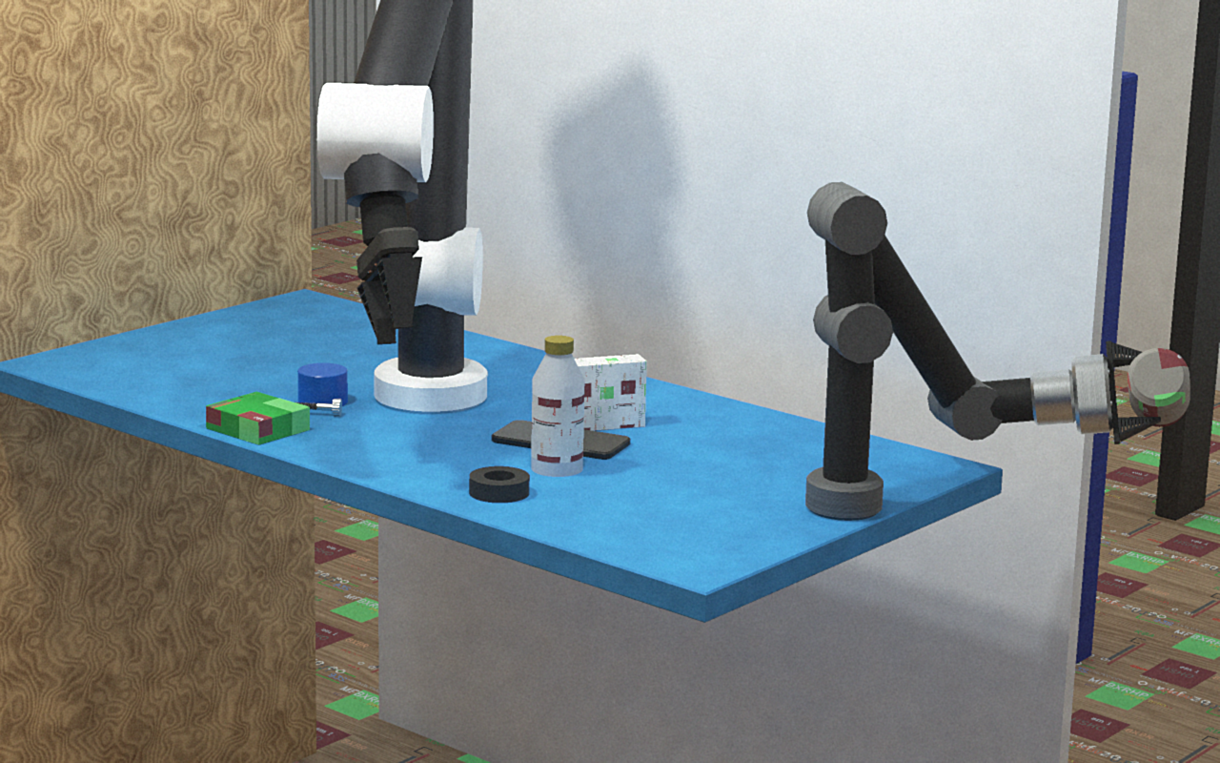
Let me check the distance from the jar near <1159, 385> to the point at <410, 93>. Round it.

0.8 m

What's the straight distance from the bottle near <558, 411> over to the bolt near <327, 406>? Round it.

0.3 m

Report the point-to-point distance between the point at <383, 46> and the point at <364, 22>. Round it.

4.0 m

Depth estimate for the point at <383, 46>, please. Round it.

2.7 m

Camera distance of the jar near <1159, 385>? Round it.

2.6 m

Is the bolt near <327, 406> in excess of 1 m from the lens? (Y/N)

Y

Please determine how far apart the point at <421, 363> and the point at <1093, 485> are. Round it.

1.4 m

